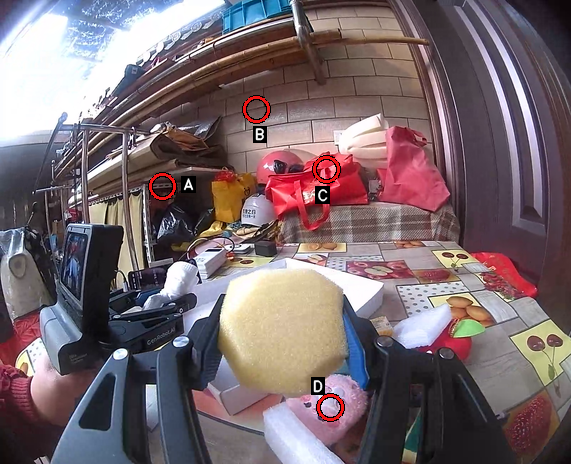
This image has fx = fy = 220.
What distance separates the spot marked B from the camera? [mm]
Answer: 1168 millimetres
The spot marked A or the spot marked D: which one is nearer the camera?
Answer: the spot marked D
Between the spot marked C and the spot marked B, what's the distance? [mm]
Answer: 711 millimetres
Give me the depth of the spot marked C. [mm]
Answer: 821 millimetres
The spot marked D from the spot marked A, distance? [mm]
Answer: 1332 millimetres
